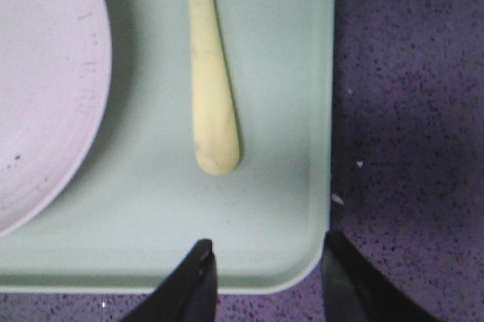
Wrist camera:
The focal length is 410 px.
Moving the plate at (55,35) which way, right or left, would make it more off-centre in the picture?
Answer: left
If you covered the right half of this photo with your hand, would most of the plate at (55,35) still be visible?
Answer: yes
